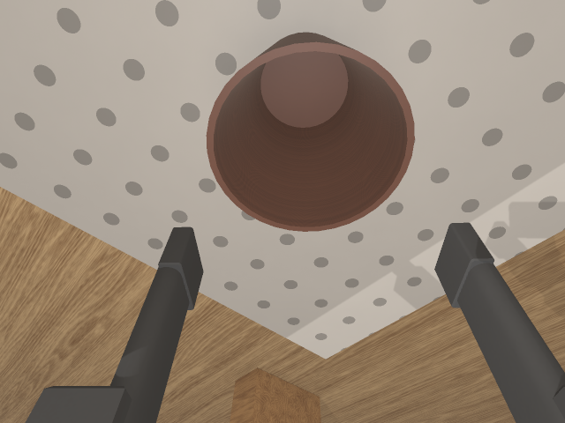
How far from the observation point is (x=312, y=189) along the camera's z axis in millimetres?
193

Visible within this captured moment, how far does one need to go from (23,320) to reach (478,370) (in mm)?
2311

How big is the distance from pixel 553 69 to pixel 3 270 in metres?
1.861

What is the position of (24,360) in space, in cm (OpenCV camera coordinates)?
(-141.1, 81.8, 189.7)

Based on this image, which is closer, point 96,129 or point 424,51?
point 424,51

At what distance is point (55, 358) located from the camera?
1.871 metres

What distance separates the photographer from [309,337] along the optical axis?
1.298ft

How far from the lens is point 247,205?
168mm

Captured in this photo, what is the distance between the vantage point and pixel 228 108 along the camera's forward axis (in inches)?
6.12

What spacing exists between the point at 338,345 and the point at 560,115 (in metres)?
0.305

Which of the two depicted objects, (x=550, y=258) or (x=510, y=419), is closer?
(x=550, y=258)

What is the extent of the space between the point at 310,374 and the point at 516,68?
1.959 meters

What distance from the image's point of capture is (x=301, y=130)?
235 mm

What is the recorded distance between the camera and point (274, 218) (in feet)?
0.568

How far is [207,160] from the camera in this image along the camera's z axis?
0.260m

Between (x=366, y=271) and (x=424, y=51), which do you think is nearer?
(x=424, y=51)

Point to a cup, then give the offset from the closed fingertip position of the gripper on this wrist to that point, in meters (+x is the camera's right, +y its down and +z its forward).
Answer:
(310, 135), offset (0.005, -0.065, 0.098)

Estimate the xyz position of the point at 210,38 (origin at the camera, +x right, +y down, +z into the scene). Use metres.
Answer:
(-0.043, -0.105, 0.209)
